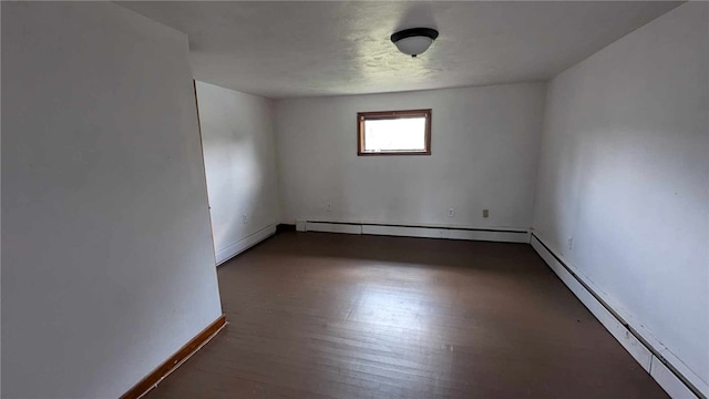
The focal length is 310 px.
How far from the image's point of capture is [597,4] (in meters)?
1.64

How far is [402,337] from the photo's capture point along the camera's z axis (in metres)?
2.26

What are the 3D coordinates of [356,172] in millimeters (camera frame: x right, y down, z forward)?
(25, -413, 4723)

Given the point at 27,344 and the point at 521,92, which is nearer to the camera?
the point at 27,344

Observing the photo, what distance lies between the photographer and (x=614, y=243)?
2262mm

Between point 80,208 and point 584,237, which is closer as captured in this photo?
point 80,208

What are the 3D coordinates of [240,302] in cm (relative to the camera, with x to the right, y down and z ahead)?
(-104, 93, 283)

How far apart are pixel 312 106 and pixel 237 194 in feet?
5.64

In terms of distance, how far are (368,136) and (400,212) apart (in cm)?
123

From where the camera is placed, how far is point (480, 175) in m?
4.27

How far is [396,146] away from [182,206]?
10.4 ft

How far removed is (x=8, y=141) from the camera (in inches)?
47.3

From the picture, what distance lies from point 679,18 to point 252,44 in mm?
2503

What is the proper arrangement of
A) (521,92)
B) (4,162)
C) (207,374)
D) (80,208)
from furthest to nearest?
(521,92)
(207,374)
(80,208)
(4,162)

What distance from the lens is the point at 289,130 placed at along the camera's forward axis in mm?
4844

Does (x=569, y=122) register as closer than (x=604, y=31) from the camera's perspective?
No

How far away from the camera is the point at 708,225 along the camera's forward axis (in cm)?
148

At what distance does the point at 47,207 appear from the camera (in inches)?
52.7

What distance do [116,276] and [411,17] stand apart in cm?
212

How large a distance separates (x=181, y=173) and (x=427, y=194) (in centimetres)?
331

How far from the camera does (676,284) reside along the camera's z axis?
168 cm

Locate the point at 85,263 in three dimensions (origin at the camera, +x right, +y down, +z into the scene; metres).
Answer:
(-1.30, 0.31, 1.50)

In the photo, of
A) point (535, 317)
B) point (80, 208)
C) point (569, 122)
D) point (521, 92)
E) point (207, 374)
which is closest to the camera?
point (80, 208)
